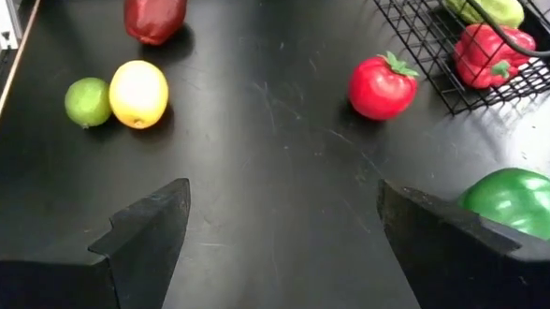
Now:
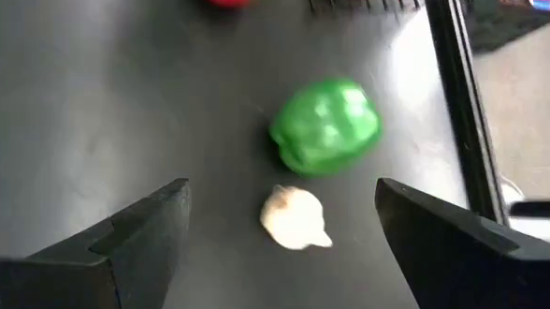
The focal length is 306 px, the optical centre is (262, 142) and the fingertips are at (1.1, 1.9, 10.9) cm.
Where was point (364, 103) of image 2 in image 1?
out of view
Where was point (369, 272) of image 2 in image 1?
out of view
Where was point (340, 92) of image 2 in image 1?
[521, 183]
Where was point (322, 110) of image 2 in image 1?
[507, 204]
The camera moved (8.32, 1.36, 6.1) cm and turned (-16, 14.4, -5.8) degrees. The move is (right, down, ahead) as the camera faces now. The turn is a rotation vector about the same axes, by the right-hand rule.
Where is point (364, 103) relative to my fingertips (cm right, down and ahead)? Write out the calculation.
Match in image 1: out of view, so can't triangulate
Depth by eye ~ 23.3 cm
Right of the camera = (x - centre x) * depth / focal length = (364 - 262) * 23.3 / 306 = 7.8 cm
Down from the camera = (y - centre y) * depth / focal length = (103 - 142) * 23.3 / 306 = -3.0 cm
Offset = (right, down, depth) - fingertips = (7.8, -3.0, 23.3) - (1.1, 1.9, 10.9) = (6.7, -4.9, 12.4) cm
Is that point where the fingertips would close? no
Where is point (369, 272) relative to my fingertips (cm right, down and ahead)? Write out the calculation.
Match in image 1: out of view, so can't triangulate
Depth by eye ~ 28.7 cm
Right of the camera ~ 10.2 cm
Down from the camera ~ 12.3 cm
Offset = (right, down, depth) - fingertips = (10.2, 12.3, 28.7) - (1.1, 1.9, 10.9) = (9.1, 10.4, 17.8) cm
Is that point where the fingertips would close? no
